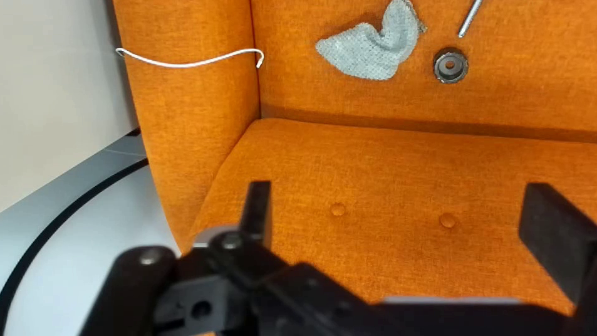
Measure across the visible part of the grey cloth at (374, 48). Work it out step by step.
Real size ≈ 17.1 cm
Edge pixels: (337, 69), (421, 22)
Size in pixels = √((421 − 337)² + (69 − 22)²) = 96 px
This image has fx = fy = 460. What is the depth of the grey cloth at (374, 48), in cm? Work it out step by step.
Depth = focal length × real size ÷ size in pixels = 460 × 17.1 ÷ 96 = 81.9 cm
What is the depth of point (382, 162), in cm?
81.6
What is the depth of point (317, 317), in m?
0.08
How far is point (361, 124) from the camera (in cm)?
94.8
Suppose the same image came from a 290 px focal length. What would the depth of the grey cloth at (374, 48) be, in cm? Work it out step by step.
Depth = focal length × real size ÷ size in pixels = 290 × 17.1 ÷ 96 = 51.7 cm
